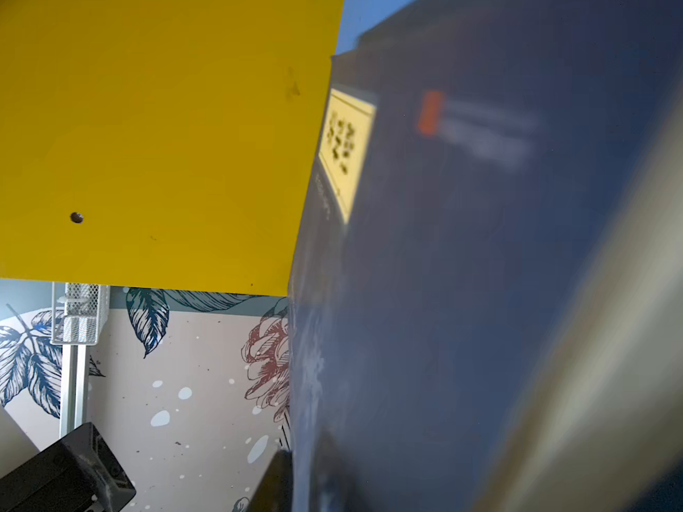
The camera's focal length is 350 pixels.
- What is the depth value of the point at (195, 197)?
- 20.5 centimeters
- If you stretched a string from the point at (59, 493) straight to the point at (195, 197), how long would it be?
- 23.2 centimeters
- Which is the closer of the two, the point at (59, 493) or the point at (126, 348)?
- The point at (59, 493)
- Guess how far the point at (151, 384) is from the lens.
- 60.8 centimeters
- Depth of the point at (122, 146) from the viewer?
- 18.5 centimeters
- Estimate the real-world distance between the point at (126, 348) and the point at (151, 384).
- 7.5 centimeters
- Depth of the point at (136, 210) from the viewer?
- 19.6 centimeters
